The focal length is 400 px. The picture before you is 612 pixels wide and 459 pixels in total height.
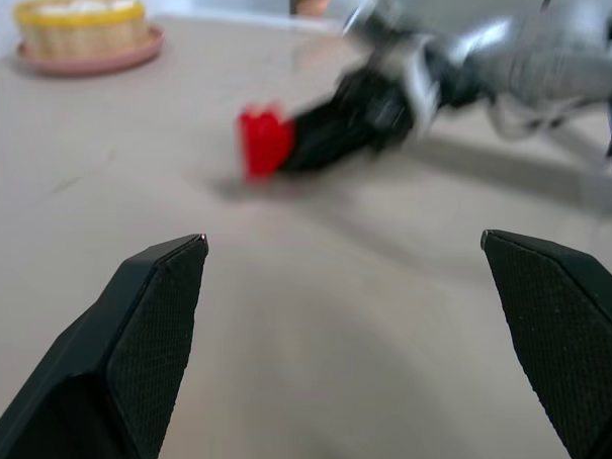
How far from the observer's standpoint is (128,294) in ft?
0.222

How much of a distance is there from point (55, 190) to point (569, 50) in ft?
1.279

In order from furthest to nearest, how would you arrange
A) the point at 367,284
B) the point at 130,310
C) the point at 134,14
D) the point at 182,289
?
the point at 134,14, the point at 367,284, the point at 182,289, the point at 130,310

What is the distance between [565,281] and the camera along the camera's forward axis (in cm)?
7.0

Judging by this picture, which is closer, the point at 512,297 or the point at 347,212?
the point at 512,297

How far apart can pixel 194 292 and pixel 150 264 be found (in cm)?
2.1

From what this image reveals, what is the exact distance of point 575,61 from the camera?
260 millimetres

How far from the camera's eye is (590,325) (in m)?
0.064

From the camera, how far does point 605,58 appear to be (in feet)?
0.826

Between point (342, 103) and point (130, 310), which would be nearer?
point (130, 310)

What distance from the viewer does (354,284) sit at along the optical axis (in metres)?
0.236

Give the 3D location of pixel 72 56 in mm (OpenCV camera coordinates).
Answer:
(-282, -210, 480)

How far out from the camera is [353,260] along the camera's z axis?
25.1 cm

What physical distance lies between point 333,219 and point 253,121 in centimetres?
8.6

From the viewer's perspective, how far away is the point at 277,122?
0.900 ft

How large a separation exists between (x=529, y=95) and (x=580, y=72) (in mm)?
33

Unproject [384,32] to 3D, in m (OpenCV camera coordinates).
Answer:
(0.053, -0.132, 0.264)

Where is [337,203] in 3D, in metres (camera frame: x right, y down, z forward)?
(0.023, -0.019, 0.294)

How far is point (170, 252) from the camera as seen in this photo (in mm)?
83

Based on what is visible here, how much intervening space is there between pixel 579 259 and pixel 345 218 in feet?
0.685

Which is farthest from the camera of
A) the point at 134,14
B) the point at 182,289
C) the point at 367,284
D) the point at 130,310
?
the point at 134,14

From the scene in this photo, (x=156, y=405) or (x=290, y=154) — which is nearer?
(x=156, y=405)

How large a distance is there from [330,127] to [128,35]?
0.372 meters
